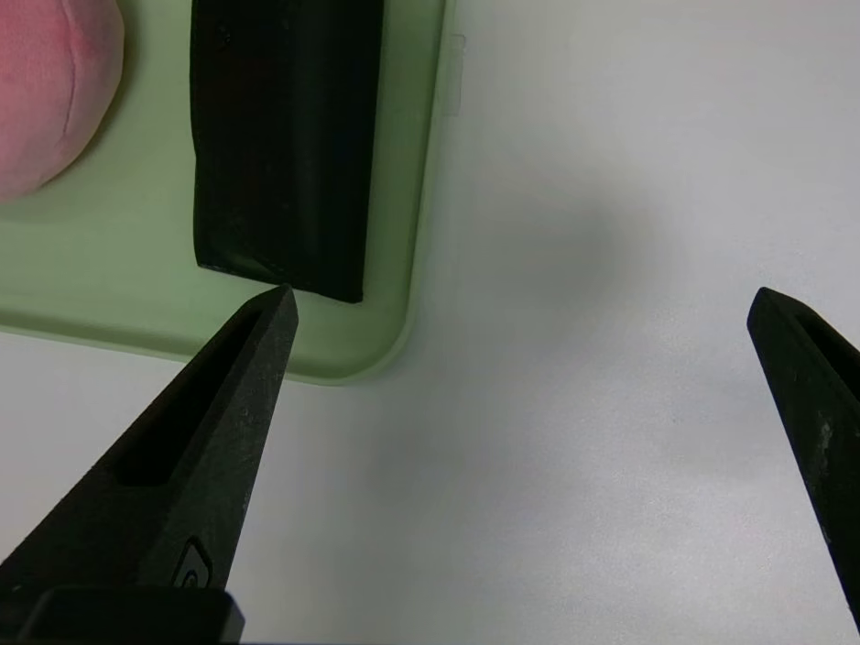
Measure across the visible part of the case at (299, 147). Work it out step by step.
Physical size ≈ 6.5 cm
Opposite edges: (193, 142), (373, 152)
Size in the image = √((373 − 193)² + (152 − 142)²) = 180 px
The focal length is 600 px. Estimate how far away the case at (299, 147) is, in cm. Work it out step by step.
Distance = focal length × physical size ÷ size in the image = 600 × 6.5 ÷ 180 = 21.7 cm
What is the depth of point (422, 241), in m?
0.232
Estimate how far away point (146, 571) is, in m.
0.064
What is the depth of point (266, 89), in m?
0.201
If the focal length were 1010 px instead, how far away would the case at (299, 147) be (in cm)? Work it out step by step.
Distance = focal length × physical size ÷ size in the image = 1010 × 6.5 ÷ 180 = 36.5 cm
